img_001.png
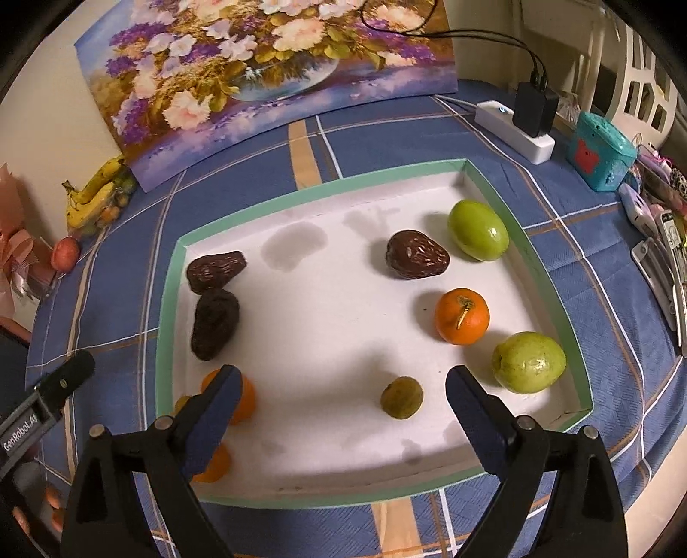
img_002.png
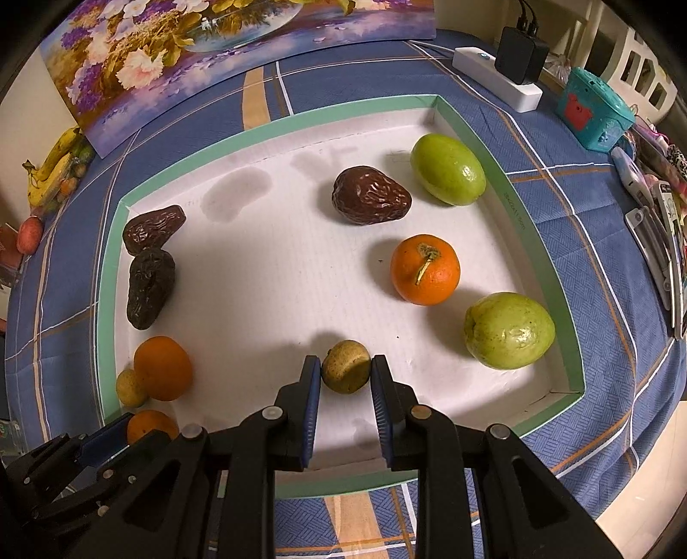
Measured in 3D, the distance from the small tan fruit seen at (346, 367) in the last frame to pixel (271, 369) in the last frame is 4.9 cm.
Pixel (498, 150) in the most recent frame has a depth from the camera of 16.9 cm.
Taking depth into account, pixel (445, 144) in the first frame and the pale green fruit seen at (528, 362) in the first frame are 25.5 cm apart.
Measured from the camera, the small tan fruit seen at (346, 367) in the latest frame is 11.4 cm away.
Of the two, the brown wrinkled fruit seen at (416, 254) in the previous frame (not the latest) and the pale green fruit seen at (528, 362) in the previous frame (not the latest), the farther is the brown wrinkled fruit.
